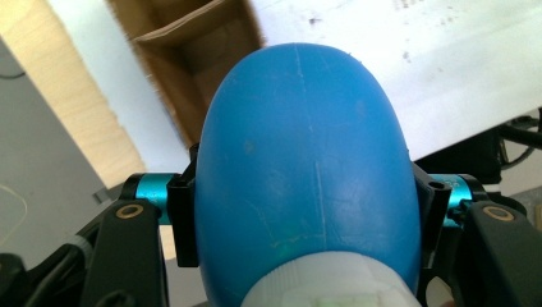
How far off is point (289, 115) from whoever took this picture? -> ~7.3 cm
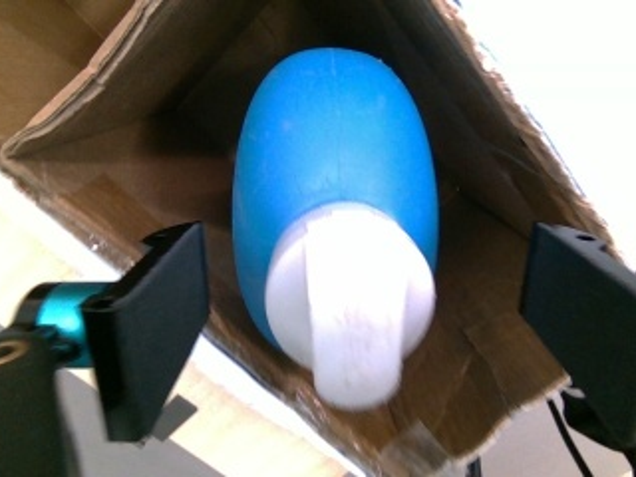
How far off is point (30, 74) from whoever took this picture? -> ~13.8 cm
